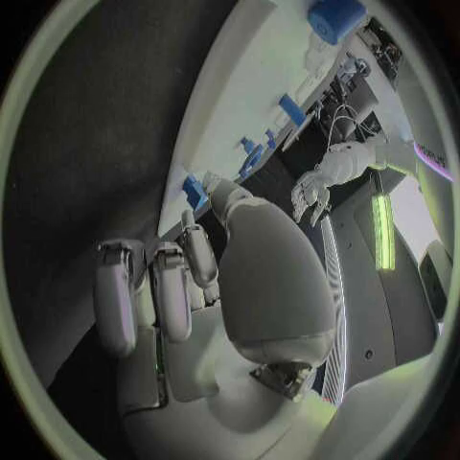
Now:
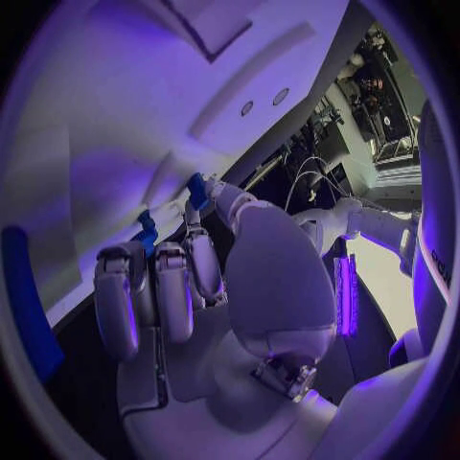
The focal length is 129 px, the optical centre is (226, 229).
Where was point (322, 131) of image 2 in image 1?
[349, 83]
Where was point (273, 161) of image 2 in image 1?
[307, 118]
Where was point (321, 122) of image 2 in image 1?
[347, 73]
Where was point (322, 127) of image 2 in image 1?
[349, 79]
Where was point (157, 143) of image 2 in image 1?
[290, 94]
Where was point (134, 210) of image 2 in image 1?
[269, 123]
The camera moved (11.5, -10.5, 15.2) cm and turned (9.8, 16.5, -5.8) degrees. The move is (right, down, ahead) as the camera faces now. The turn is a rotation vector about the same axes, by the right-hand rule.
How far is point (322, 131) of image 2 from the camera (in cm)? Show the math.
Match in image 1: (349, 83)
Lens distortion: too large to triangulate
Estimated depth ≈ 101.0 cm
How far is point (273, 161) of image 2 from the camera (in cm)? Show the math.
Match in image 1: (307, 118)
Lens distortion: too large to triangulate
Estimated depth ≈ 131.2 cm
